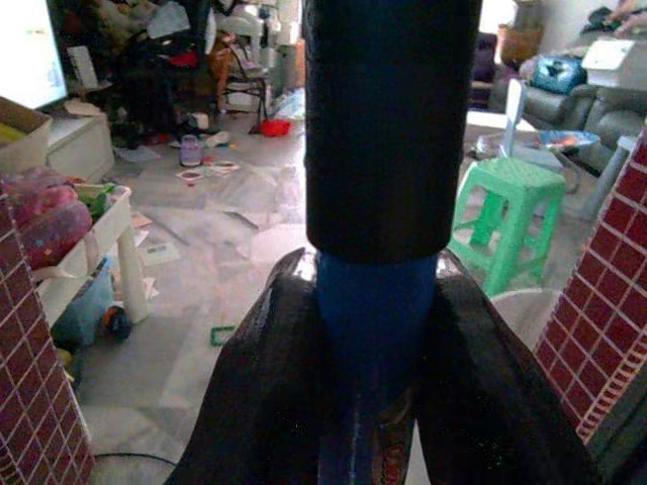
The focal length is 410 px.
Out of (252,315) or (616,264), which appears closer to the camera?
(252,315)

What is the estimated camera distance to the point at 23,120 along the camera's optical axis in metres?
0.943

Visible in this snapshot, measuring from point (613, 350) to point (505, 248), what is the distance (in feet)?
2.410

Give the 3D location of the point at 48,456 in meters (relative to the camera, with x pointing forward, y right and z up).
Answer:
(0.636, -0.427, -0.337)

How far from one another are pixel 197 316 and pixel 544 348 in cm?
89.0

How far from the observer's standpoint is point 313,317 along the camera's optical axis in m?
0.068

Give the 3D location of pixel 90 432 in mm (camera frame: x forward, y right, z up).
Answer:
(875, -499, -416)

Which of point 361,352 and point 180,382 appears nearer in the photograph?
point 361,352

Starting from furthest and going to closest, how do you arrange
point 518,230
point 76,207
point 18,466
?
point 518,230 → point 76,207 → point 18,466

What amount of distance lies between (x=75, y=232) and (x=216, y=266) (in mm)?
643

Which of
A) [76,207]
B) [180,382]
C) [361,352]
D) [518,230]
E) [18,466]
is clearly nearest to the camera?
[361,352]

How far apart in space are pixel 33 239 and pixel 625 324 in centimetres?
94.1

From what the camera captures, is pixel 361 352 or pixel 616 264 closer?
pixel 361 352

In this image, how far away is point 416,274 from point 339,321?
1.5cm

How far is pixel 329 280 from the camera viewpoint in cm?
6.6

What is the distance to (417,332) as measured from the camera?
6.9cm

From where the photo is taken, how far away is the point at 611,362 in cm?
59.1

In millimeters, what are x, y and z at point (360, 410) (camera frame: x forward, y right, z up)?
(74, 7, -31)

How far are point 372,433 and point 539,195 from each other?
1.360 m

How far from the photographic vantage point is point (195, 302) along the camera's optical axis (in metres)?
1.242

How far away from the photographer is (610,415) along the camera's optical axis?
0.623 meters

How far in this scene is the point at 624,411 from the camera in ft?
2.015

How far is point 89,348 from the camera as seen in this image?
1056 millimetres
